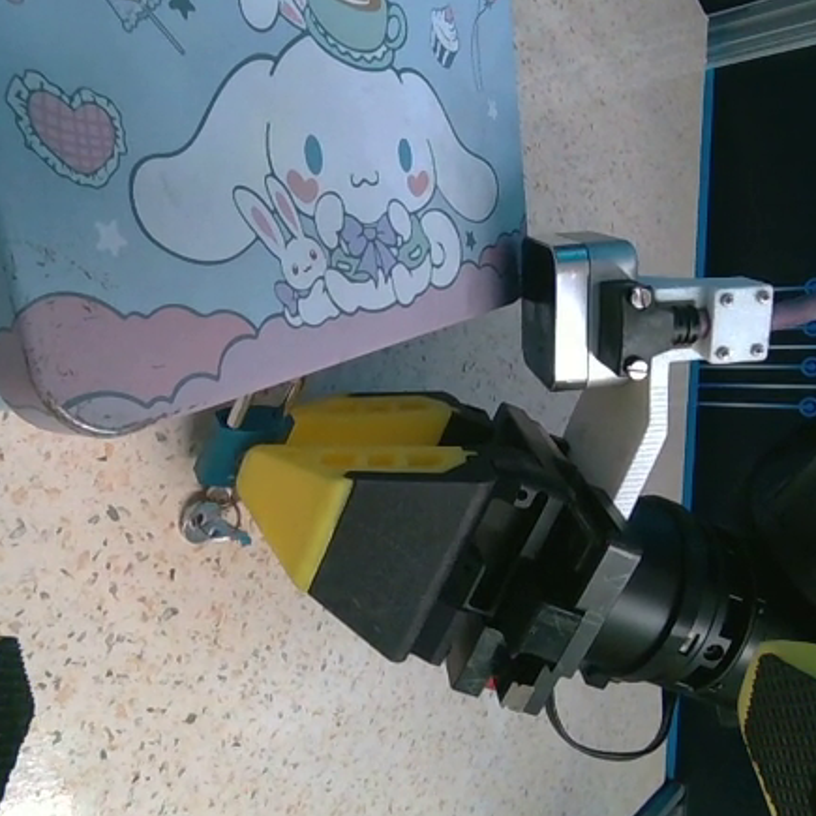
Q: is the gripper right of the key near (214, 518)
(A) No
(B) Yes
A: B
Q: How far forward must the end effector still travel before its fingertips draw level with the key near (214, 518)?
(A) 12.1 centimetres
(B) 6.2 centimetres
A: A
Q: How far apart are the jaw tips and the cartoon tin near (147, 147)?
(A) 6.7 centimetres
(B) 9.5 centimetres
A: B
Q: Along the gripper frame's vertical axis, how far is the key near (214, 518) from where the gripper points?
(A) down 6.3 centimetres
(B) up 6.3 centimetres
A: A
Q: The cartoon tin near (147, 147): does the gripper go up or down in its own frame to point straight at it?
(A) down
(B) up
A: B
